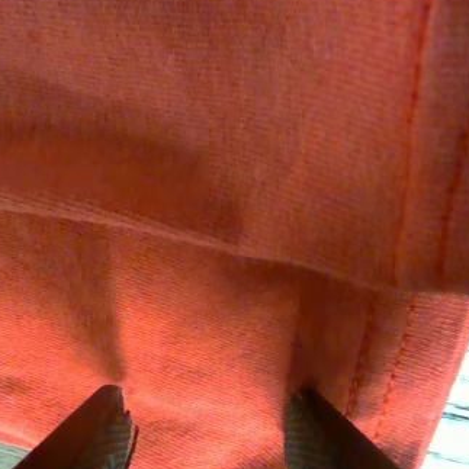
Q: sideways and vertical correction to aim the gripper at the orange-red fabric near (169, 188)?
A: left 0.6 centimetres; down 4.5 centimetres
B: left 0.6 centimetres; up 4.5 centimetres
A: B: left 0.6 centimetres; up 4.5 centimetres
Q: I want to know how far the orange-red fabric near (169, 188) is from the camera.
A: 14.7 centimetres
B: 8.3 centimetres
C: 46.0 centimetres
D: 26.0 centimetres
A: B: 8.3 centimetres
